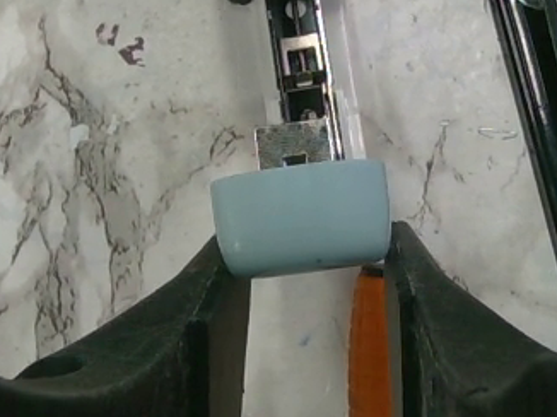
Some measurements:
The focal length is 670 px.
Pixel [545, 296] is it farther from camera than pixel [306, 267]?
yes

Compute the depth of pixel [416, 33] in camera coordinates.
217mm

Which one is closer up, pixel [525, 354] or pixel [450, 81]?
pixel [525, 354]

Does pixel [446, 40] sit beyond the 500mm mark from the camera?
no

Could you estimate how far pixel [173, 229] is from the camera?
229mm

